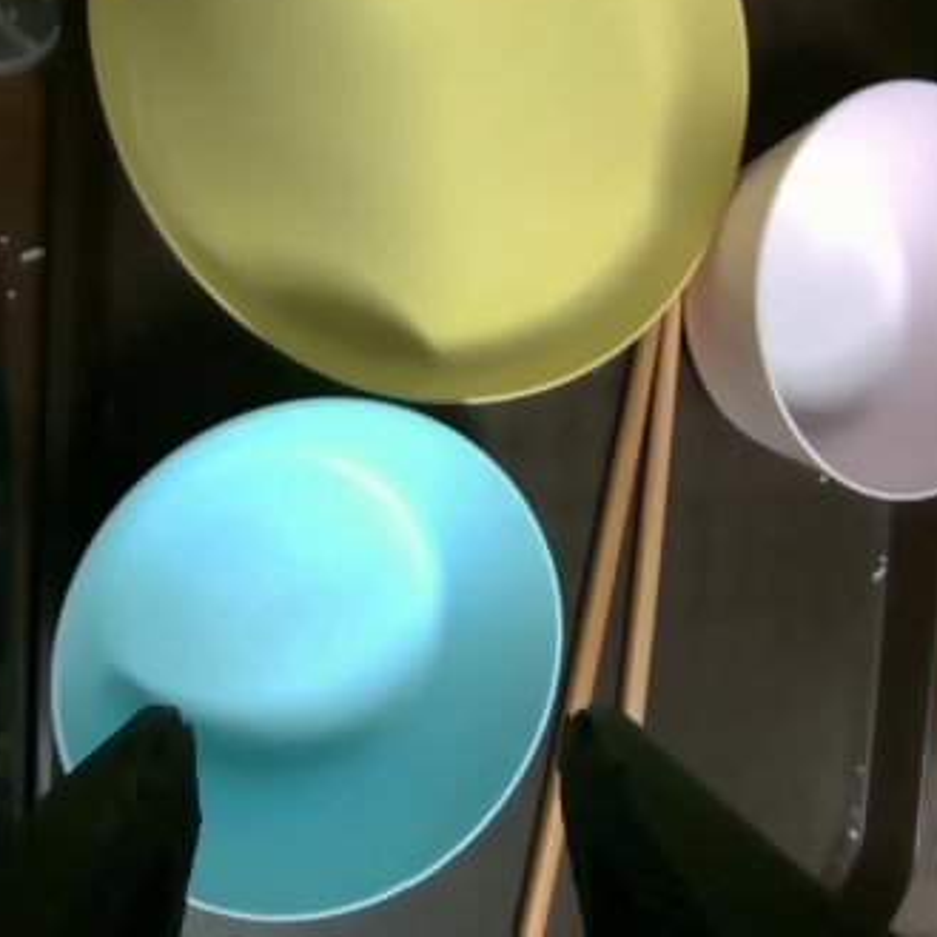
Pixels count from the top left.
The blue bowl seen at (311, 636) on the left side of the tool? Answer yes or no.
yes
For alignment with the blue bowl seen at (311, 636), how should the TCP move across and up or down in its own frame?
left: 1.6 cm, then down: 9.0 cm
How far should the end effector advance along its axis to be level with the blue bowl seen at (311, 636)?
13.0 cm
